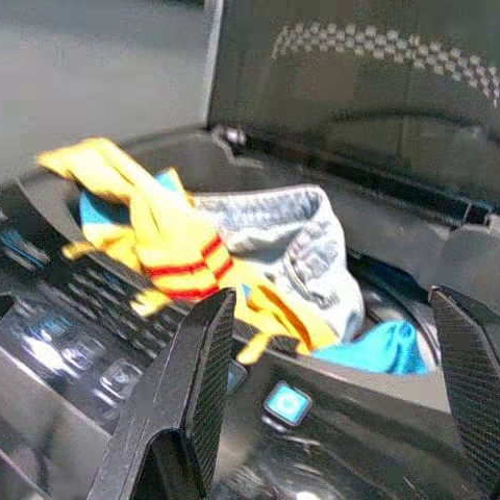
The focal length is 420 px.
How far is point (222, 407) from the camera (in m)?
0.089
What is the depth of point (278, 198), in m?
0.472
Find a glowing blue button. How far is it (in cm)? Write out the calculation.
Location: (286, 401)
Endpoints: (270, 393), (305, 415)
Size in pixels = √((305 - 270)² + (415 - 393)²) = 41 px
Physical size ≈ 1.9 cm
Depth = focal length × physical size / size in pixels = 420 × 1.9 / 41 = 19.5 cm
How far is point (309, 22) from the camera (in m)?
0.491
